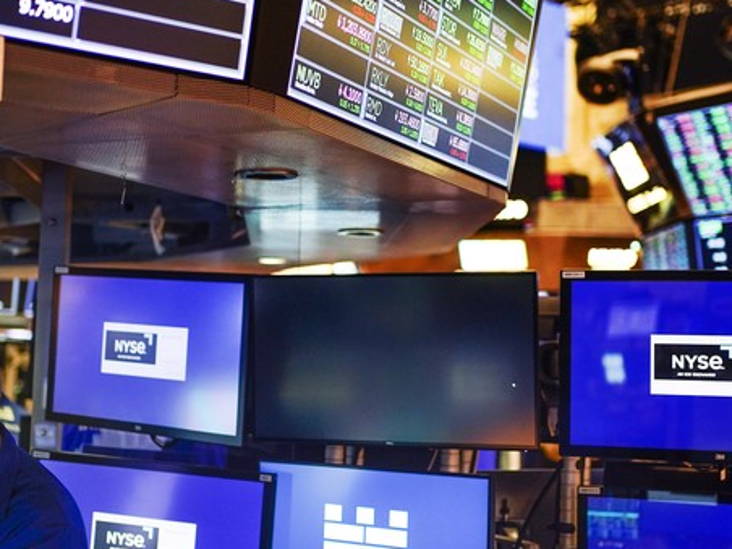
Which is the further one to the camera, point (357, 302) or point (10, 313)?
point (10, 313)

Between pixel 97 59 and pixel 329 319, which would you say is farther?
pixel 329 319

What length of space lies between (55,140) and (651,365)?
4.36 ft

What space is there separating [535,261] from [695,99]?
4.32 meters

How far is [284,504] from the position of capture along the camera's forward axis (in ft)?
8.40

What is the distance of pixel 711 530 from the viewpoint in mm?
2286

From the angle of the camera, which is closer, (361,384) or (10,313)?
(361,384)

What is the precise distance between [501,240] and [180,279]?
6.82m

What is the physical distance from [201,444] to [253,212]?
0.90 meters

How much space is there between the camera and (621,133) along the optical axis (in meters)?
6.47

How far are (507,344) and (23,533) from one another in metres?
1.05

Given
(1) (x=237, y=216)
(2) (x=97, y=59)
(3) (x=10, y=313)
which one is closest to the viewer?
(2) (x=97, y=59)

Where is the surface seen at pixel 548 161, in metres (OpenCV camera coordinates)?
(1.60, -0.99, 10.50)

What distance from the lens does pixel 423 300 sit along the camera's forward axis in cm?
259

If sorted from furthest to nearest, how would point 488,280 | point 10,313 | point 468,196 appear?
point 10,313, point 468,196, point 488,280

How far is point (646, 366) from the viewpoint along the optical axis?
94.1 inches

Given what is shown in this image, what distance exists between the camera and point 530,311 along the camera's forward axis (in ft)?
8.23

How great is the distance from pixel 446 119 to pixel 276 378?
79cm

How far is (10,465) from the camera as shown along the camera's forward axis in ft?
6.95

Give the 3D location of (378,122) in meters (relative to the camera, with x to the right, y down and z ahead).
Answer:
(0.03, -0.34, 2.66)

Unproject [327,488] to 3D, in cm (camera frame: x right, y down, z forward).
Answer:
(-8, 45, 251)

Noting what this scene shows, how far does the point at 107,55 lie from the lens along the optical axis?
6.76ft

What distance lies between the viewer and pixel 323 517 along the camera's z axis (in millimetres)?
2507
